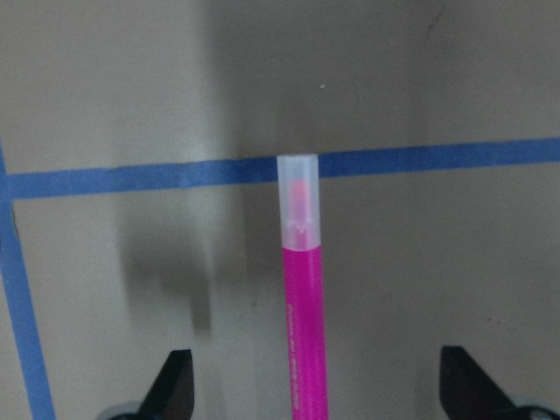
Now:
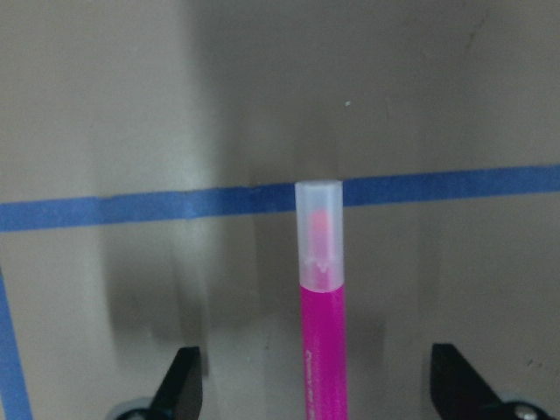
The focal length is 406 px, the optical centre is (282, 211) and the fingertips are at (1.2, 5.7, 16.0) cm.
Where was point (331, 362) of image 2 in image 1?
[310, 315]
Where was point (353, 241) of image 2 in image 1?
[329, 207]
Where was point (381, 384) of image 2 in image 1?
[357, 338]
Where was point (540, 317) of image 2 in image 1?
[498, 278]
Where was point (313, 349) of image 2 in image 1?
[294, 303]
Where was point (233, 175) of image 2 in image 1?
[222, 149]
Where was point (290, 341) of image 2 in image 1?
[274, 297]
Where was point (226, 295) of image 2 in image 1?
[217, 255]
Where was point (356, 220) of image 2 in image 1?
[333, 189]
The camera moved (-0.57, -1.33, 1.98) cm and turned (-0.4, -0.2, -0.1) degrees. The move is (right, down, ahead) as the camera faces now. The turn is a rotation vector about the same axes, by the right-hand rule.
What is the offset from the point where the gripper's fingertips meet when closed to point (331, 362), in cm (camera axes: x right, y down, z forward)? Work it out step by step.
Same point in image 1: (310, 315)
Lens distortion: small
With the camera's turn undone = (310, 315) rotated by (0.4, 0.2, 0.1) degrees = (311, 312)
Parallax in y = 312 - 362 = -50 px
Pixels from centre = 312 - 211 = 101 px
Depth = (focal length × move down - pixels from centre × move ahead) / parallax = (406 × (-1.33) - 101 × 1.98) / (-50) = (-539.98 - 199.98) / (-50) = -739.96 / (-50) = 14.8 cm
Right of the camera = (x - centre x) × depth / focal length = (331 - 282) × 14.8 / 406 = 1.8 cm
Down from the camera = (y - centre y) × depth / focal length = (362 - 211) × 14.8 / 406 = 5.5 cm
From the fingertips = (right, down, depth) - fingertips = (1.8, 5.5, 14.8) - (1.2, 5.7, 16.0) = (0.6, -0.2, -1.2) cm
Between the fingers? yes
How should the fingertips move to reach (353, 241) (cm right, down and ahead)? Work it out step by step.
Same point in image 1: (329, 207)
Lens distortion: small
With the camera's turn undone = (329, 207) rotated by (0.4, 0.2, 0.1) degrees = (330, 204)
Parallax in y = 204 - 241 = -37 px
Pixels from centre = 204 - 211 = -7 px
Depth = (focal length × move down - pixels from centre × move ahead) / parallax = (406 × (-1.33) - (-7) × 1.98) / (-37) = (-539.98 - (-13.86)) / (-37) = -526.12 / (-37) = 14.2 cm
Right of the camera = (x - centre x) × depth / focal length = (353 - 282) × 14.2 / 406 = 2.5 cm
Down from the camera = (y - centre y) × depth / focal length = (241 - 211) × 14.2 / 406 = 1.0 cm
From the fingertips = (right, down, depth) - fingertips = (2.5, 1.0, 14.2) - (1.2, 5.7, 16.0) = (1.3, -4.7, -1.8) cm
Between the fingers? no
